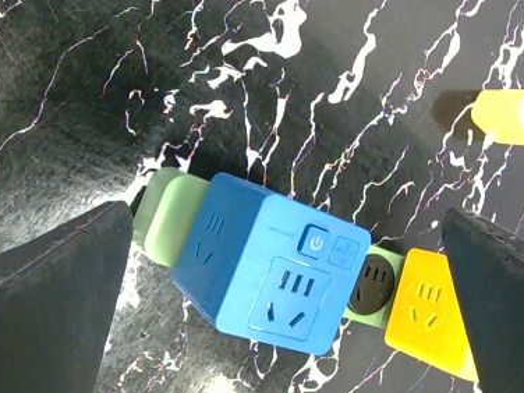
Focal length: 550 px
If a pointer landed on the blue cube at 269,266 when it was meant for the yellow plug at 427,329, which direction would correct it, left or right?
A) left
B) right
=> B) right
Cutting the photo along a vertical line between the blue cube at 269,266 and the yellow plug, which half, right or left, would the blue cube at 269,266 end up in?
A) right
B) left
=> B) left
